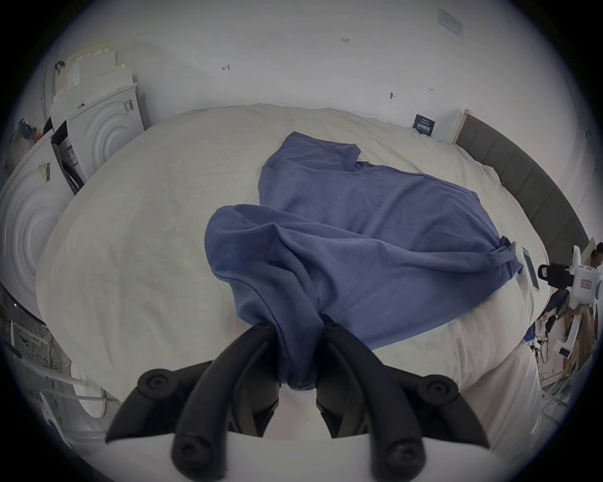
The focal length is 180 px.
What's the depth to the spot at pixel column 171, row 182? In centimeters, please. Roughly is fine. 28 centimeters
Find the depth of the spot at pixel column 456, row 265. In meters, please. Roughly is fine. 0.17 meters
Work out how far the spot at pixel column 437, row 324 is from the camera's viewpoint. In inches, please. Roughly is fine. 6 inches
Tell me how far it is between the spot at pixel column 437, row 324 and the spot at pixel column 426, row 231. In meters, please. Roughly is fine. 0.13 meters
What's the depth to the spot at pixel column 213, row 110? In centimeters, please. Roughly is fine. 68 centimeters
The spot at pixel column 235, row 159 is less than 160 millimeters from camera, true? no
